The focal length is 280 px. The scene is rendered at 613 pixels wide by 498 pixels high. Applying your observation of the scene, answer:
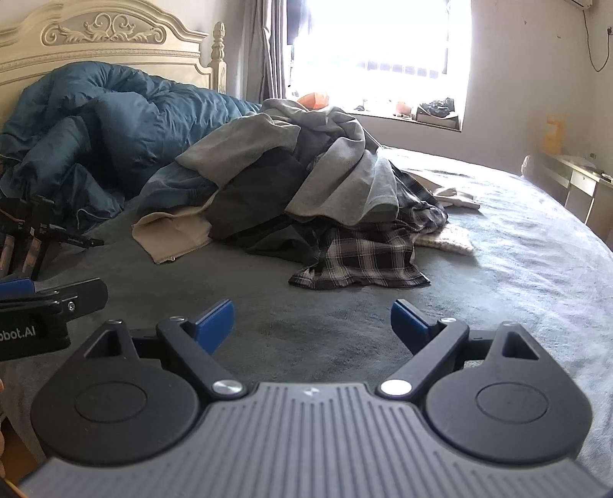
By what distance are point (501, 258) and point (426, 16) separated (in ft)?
8.235

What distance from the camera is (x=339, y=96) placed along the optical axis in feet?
8.028

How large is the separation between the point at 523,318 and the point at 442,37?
8.688ft

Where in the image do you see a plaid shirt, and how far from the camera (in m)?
(360, 261), 0.462 m

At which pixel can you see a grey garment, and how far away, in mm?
(340, 191), 516 mm

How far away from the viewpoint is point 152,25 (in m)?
1.031

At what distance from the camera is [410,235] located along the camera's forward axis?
506 millimetres

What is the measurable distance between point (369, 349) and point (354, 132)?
0.528 m

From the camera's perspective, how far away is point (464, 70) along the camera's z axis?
167.5 centimetres

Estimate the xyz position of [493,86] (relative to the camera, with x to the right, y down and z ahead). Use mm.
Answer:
(1378, -1093, 1568)

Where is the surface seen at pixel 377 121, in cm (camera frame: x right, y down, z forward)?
(54.6, -88.0, 208.1)

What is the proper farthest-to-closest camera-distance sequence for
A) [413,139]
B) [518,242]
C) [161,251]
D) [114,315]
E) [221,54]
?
[413,139] > [221,54] > [518,242] > [161,251] > [114,315]

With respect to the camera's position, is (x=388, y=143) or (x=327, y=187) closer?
(x=327, y=187)

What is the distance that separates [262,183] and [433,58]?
8.187ft

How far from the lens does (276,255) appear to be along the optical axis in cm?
48.0

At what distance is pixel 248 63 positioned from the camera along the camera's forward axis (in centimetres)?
191.1

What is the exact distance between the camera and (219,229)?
51.2cm

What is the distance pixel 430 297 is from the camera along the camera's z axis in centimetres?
39.6

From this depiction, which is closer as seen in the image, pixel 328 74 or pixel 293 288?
pixel 293 288
